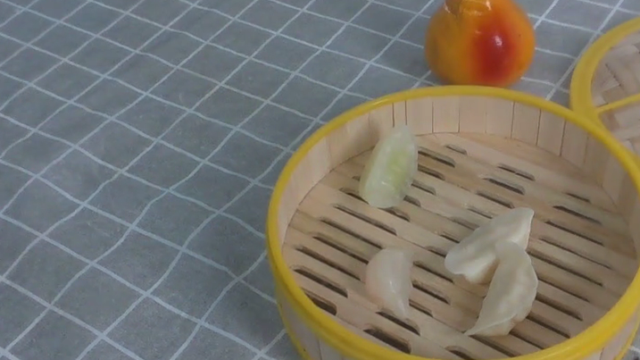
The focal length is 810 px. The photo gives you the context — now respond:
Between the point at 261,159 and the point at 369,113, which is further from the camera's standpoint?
the point at 261,159

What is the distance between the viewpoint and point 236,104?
65.8 cm

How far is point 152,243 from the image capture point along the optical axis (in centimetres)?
56.2

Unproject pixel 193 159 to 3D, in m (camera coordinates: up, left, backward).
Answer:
(0.015, 0.096, -0.618)

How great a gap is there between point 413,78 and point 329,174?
6.64 inches

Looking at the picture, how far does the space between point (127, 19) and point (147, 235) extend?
0.939 ft

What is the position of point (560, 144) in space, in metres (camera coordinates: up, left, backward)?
(0.023, -0.154, -0.521)

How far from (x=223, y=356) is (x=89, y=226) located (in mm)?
161

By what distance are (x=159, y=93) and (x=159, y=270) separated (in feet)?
0.644

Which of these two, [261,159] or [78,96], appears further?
[78,96]

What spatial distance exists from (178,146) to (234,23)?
0.535ft

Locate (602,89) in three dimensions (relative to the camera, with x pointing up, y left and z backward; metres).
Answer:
(0.065, -0.203, -0.588)

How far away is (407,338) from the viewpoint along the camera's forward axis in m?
0.437

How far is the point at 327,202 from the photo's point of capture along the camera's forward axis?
50.6 cm

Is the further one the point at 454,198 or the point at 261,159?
the point at 261,159

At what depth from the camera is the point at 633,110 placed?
56.3 centimetres

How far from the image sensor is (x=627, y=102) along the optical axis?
0.569m

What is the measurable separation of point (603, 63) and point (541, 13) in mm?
103

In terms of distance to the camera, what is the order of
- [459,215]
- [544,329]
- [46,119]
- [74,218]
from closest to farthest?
[544,329] → [459,215] → [74,218] → [46,119]

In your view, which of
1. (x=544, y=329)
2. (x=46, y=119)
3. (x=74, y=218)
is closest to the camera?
(x=544, y=329)

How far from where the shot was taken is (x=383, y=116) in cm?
52.2

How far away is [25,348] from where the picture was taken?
1.680 ft

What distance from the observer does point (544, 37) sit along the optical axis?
2.202ft
